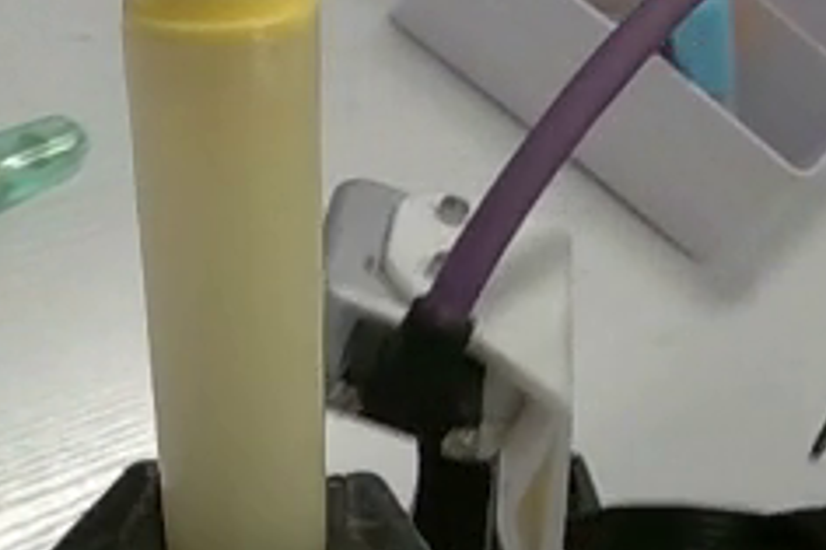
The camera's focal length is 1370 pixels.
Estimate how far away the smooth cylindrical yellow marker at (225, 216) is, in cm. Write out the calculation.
True size ≈ 1.4 cm
Opposite edges: (136, 218), (318, 215)
Size in the image = √((318 − 136)² + (218 − 215)²) = 182 px
Distance = focal length × true size / size in the image = 1370 × 1.4 / 182 = 10.5 cm
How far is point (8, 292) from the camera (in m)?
0.47
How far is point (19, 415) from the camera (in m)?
0.45
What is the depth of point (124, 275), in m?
0.49
